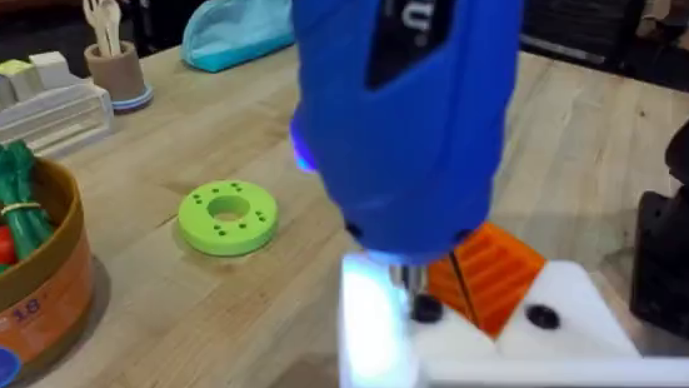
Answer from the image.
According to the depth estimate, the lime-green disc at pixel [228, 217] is 16.6 in from the camera.
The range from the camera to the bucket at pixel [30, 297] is 9.6 in.
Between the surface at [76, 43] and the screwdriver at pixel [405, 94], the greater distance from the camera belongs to the surface at [76, 43].
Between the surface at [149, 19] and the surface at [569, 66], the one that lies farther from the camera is the surface at [149, 19].
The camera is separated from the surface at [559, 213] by 19.2 in.
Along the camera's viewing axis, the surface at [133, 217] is 16.2 in out.
